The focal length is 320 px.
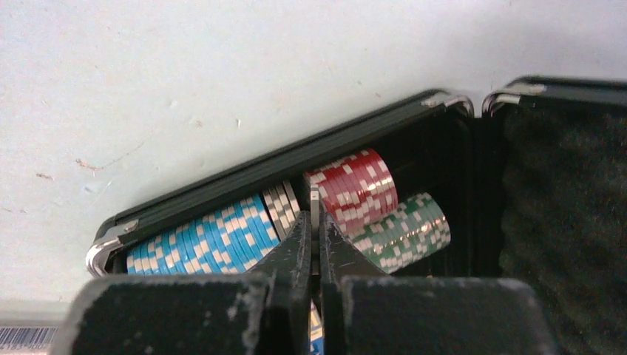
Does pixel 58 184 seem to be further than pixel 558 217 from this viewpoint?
No

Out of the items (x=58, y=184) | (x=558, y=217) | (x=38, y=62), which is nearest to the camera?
(x=38, y=62)

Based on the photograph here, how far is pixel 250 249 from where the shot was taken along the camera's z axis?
0.490ft

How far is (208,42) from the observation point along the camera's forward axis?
5.84 inches

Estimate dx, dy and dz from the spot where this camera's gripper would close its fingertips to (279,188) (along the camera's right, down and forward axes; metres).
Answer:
(-0.018, -0.012, 0.009)

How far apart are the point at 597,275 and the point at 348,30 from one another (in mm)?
191

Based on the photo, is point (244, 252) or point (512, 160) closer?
point (244, 252)

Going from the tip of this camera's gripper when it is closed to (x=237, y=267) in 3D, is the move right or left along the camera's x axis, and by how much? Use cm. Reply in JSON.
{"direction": "left", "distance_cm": 3.6}

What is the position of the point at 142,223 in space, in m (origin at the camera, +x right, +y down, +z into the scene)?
(-0.080, 0.021, 0.145)

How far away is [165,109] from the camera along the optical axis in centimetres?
15.5

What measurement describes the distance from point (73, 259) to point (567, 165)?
0.866ft

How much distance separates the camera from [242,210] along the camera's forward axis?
154mm

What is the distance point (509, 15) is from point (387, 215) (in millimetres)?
145

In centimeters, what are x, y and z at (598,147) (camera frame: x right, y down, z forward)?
(12.8, -1.4, 14.3)

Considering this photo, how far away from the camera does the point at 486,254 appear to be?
0.220 m

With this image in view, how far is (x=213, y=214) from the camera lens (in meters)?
0.156

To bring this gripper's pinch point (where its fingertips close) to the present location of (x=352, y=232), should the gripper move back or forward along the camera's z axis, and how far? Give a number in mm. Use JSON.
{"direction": "forward", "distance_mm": 33}

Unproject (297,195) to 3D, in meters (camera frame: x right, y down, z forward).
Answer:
(-0.009, 0.009, 0.159)

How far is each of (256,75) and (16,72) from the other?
0.099 metres

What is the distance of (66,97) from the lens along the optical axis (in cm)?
14.0

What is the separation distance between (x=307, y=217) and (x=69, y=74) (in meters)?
0.120

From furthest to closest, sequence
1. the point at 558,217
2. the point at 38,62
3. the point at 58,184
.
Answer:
the point at 558,217 > the point at 58,184 > the point at 38,62

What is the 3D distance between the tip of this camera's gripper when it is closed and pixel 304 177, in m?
0.022

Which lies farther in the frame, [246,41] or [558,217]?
[558,217]

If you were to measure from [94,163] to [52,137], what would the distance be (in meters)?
0.019

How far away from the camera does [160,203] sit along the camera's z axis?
0.516 ft

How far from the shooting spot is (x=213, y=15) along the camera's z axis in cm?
14.5
